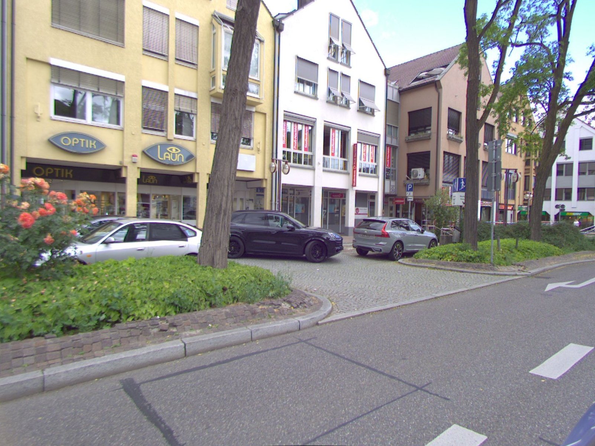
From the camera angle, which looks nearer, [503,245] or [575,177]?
[503,245]

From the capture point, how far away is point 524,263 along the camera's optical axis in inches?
454

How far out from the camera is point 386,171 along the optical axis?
29034 mm

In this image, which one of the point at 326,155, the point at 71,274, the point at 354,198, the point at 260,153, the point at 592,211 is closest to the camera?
the point at 71,274

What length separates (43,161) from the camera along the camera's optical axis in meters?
15.5

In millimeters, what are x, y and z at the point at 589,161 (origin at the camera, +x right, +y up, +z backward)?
(39039, 7976, -47970)

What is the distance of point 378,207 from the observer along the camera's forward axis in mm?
26795

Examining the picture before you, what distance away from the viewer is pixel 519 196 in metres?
36.8

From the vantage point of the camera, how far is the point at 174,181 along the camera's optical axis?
64.6 ft

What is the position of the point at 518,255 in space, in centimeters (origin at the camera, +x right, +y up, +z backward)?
(779, -111, -1277)

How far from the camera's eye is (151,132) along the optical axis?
1664cm

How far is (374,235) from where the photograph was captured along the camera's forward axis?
14.3 metres

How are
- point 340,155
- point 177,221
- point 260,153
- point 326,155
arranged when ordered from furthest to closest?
point 340,155
point 326,155
point 260,153
point 177,221

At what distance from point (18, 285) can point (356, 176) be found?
21.7 metres

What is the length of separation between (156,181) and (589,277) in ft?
59.6

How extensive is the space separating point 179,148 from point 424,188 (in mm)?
18844

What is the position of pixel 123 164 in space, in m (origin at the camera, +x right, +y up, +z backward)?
(-7.40, 2.39, -15.96)

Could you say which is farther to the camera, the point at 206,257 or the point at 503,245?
the point at 503,245

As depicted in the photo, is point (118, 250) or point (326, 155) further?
point (326, 155)

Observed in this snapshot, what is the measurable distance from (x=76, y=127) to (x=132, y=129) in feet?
6.78

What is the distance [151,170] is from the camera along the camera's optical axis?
17820 millimetres

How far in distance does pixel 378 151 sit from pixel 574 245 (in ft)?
43.8

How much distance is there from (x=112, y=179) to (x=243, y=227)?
8.79m
